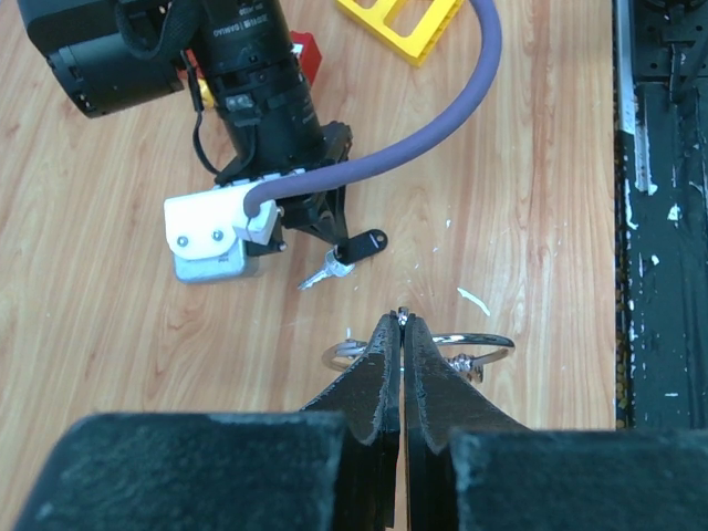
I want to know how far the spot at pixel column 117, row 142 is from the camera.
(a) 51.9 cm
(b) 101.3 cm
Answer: a
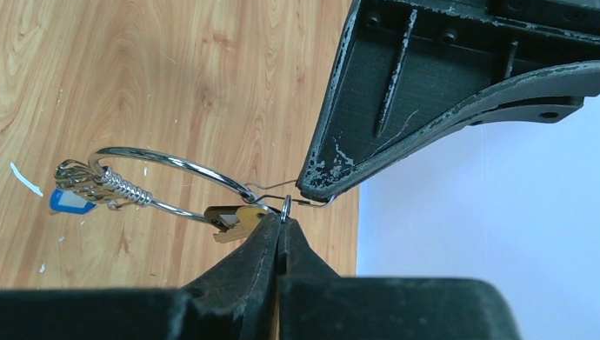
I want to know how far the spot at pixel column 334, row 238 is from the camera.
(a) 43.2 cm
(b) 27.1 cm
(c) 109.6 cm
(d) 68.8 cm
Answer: d
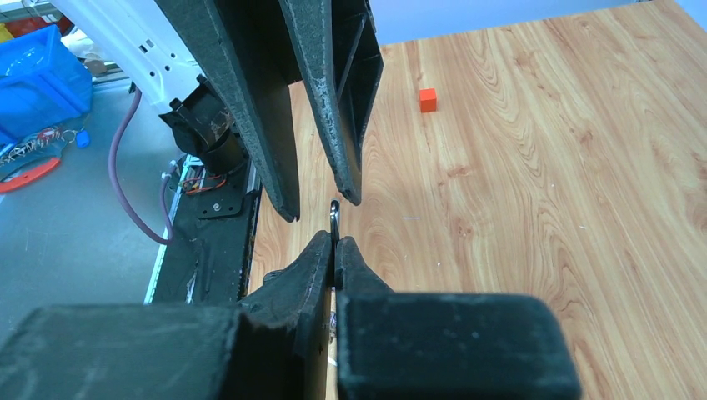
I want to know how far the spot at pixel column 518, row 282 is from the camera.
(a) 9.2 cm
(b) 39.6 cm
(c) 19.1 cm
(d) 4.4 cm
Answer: b
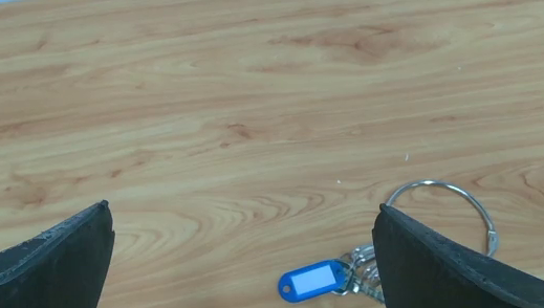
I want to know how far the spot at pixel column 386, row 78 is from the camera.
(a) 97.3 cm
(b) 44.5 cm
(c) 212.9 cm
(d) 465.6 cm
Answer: b
